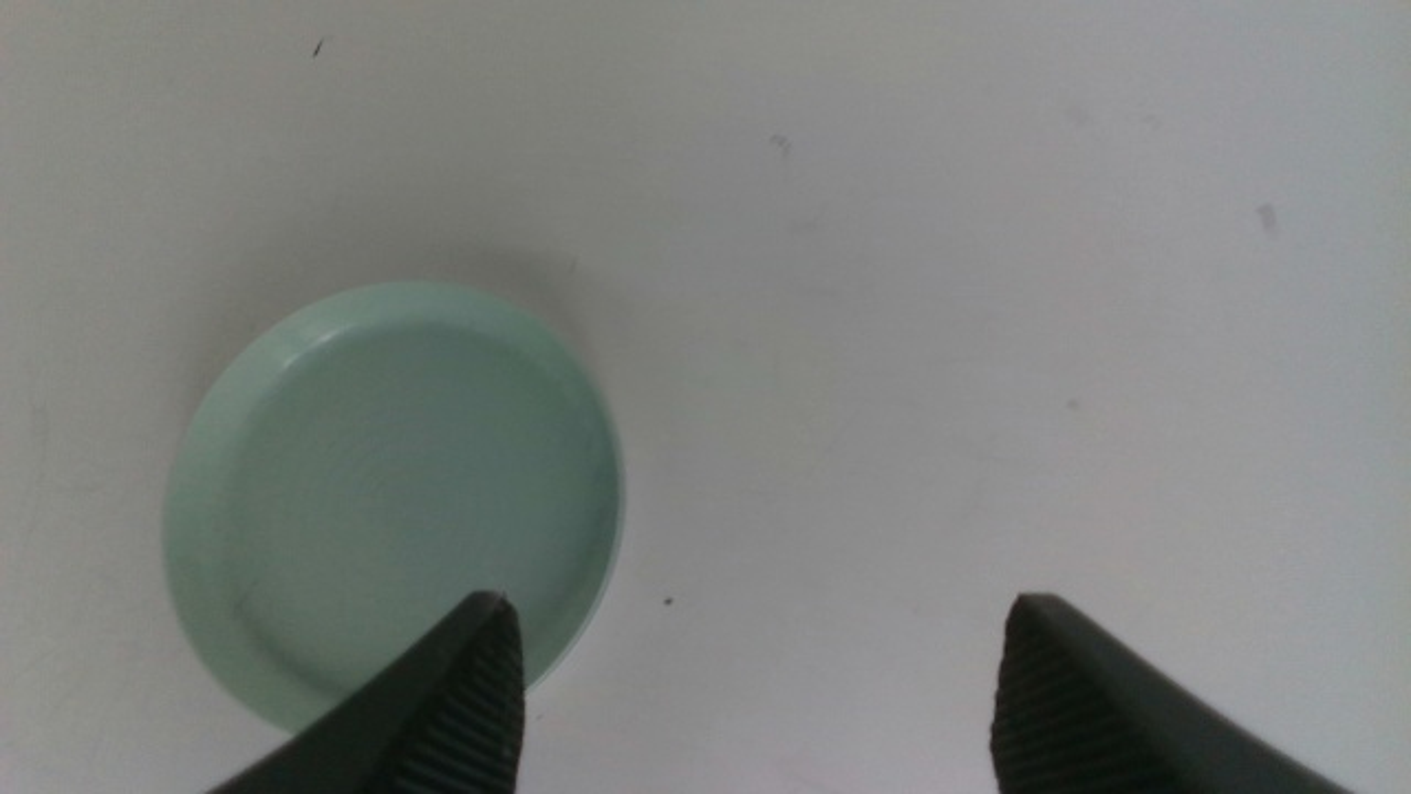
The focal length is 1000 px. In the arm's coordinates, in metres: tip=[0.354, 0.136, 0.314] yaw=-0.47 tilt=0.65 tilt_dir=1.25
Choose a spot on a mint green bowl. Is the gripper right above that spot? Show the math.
Mint green bowl: at (400, 466)
Where the gripper would land: (807, 683)
Offset right in the image ~ -0.175 m
Offset up in the image ~ 0.090 m
Image right, in the arm's axes = (cos(yaw), sin(yaw)) = (cos(-0.47), sin(-0.47)) = (0.892, -0.453)
Image up, in the arm's axes = (-sin(yaw), cos(yaw)) = (0.453, 0.892)
Move = offset right * image right + offset up * image up = -0.175 * (0.892, -0.453) + 0.090 * (0.453, 0.892) = (-0.115, 0.160) m
New position = tip + move = (0.354, 0.136) + (-0.115, 0.160) = (0.239, 0.296) m
Length of the move = sqrt((-0.115)**2 + 0.160**2) = 0.197 m
Lined up (within 0.02 m)? 0.197 >= 0.02, so no
